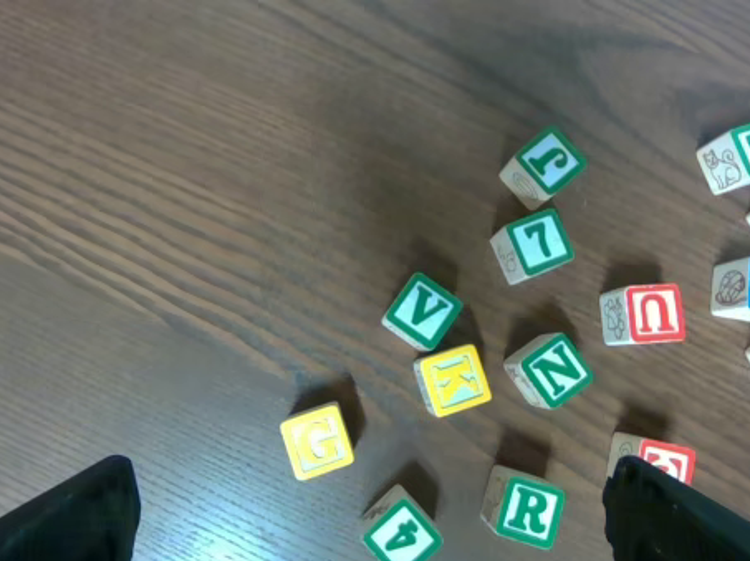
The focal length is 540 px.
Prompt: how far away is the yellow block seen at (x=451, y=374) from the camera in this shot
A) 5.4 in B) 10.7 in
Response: B

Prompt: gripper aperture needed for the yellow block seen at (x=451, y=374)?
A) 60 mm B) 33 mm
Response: B

